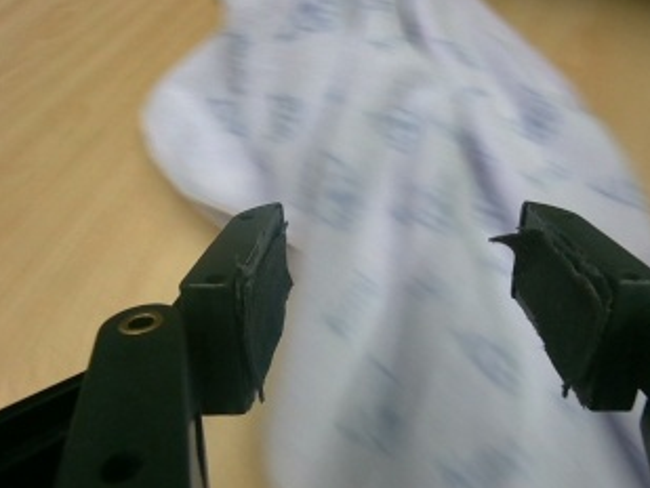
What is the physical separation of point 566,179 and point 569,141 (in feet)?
0.093

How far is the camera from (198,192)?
0.229 metres

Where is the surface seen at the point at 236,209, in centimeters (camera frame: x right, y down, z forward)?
(-4.1, -1.7, 22.2)

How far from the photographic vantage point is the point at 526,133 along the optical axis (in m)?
0.240

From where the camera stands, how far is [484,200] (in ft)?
0.716

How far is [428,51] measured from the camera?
27.6cm

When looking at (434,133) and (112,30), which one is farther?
(112,30)

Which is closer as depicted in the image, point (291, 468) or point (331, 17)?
point (291, 468)

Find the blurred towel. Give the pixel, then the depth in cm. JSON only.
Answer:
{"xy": [398, 129], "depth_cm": 24.3}

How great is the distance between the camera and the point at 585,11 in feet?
0.963

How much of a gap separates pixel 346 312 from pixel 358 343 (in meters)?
0.015

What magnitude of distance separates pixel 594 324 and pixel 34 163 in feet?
0.858

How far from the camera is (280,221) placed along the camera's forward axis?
10.1 cm

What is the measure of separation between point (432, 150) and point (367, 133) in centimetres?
3.6

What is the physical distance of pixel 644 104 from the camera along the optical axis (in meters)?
0.248

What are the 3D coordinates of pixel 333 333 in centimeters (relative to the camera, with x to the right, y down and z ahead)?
(0.4, 3.7, 18.9)

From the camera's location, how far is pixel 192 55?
11.01 inches
